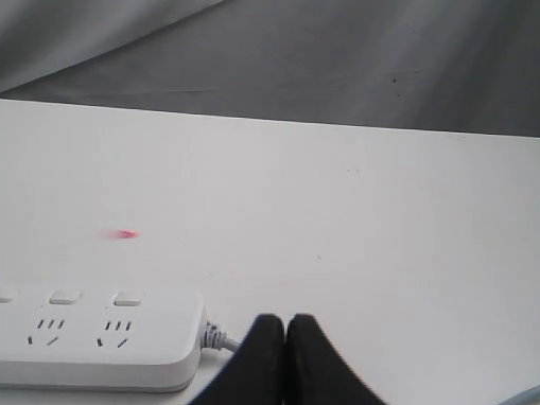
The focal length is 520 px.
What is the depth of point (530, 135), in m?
1.169
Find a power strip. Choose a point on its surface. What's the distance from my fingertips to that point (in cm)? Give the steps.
Where the fingertips would meet: pixel (284, 379), depth ~ 12.0 cm
Power strip: pixel (22, 336), depth ~ 31.5 cm
Ahead = object depth - fingertip depth = 31.5 - 12.0 = 19.5 cm
Right of the fingertips ~ -15.4 cm
Down from the fingertips ~ 2.8 cm
Distance = sqrt(ahead**2 + right**2 + down**2) = sqrt(19.5**2 + (-15.4)**2 + 2.8**2) = 25.0 cm
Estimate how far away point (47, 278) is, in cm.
41.0
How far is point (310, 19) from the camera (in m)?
1.103
